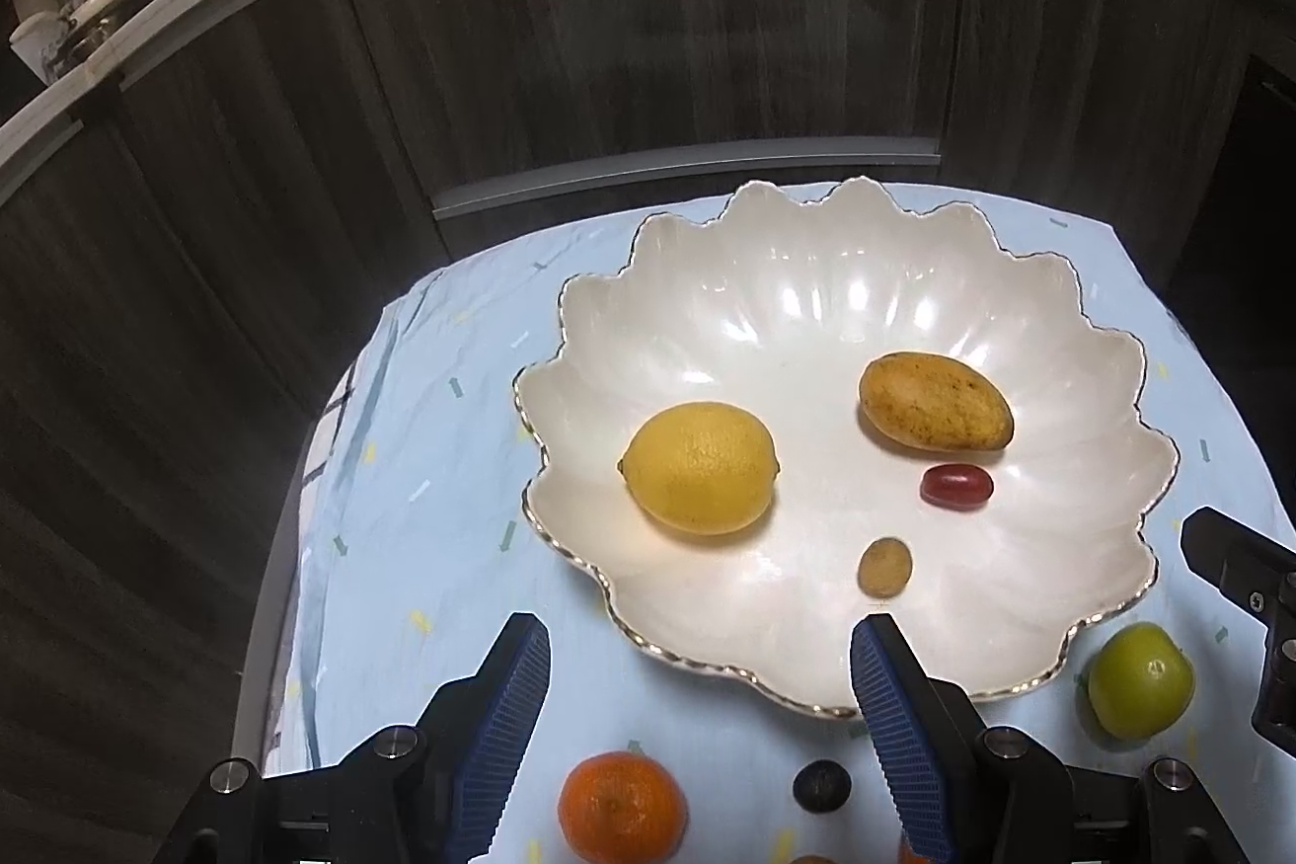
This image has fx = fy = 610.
**what is distance between the orange fruit located at [621, 808] and the brownish-yellow oval fruit located at [917, 398]
[centimetres] Number only.**
20.4

**between the orange fruit located at [621, 808] and the yellow lemon located at [698, 464] which is further from camera**
yellow lemon

**Which one is closer up, the brownish-yellow oval fruit located at [917, 398] or the white scalloped bowl?**
brownish-yellow oval fruit

**Would the yellow lemon located at [698, 464] make it through a 3 centimeters-wide passage?**
no

**Find the distance between the white scalloped bowl located at [764, 308] and the yellow lemon located at [698, 464]. [centimetres] Number only.**
13.2

